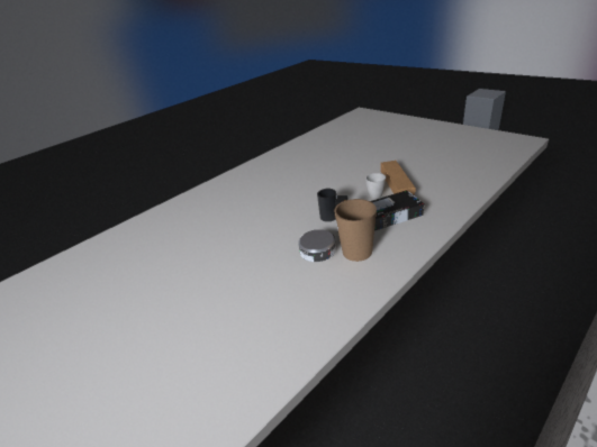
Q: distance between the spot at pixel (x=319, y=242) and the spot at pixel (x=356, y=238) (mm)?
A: 96
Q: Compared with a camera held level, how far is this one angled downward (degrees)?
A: 34
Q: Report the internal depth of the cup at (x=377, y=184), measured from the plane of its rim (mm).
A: 49
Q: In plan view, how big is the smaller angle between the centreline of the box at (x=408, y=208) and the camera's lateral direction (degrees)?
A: 19
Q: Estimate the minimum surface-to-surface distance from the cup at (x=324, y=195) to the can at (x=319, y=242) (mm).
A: 77
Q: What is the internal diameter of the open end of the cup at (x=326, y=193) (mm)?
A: 40
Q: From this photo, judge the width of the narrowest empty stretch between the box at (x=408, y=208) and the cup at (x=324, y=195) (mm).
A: 42
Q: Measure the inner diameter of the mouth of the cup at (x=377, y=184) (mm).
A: 49
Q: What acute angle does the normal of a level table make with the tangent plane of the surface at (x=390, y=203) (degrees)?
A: 90
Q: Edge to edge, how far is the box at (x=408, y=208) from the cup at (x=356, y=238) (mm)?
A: 39
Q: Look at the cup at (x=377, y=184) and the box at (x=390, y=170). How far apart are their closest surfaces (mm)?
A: 23
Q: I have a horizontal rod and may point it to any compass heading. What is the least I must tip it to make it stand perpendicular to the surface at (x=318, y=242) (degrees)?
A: 90
